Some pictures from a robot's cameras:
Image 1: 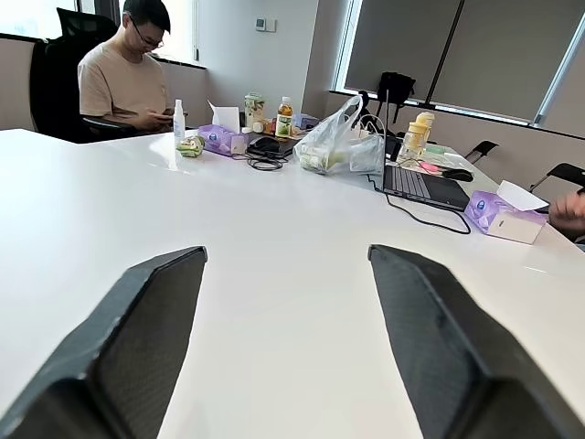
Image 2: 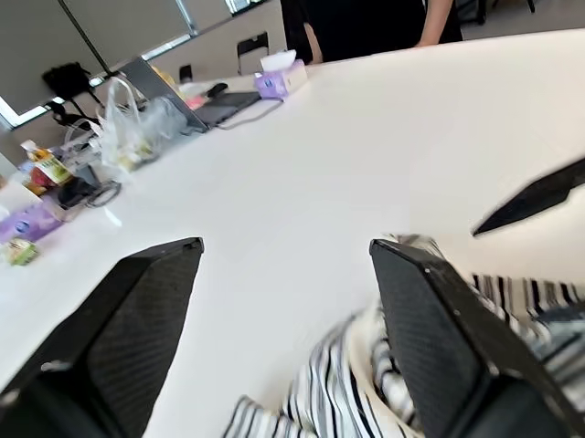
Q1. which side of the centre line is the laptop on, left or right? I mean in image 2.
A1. left

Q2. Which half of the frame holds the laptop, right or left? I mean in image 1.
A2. right

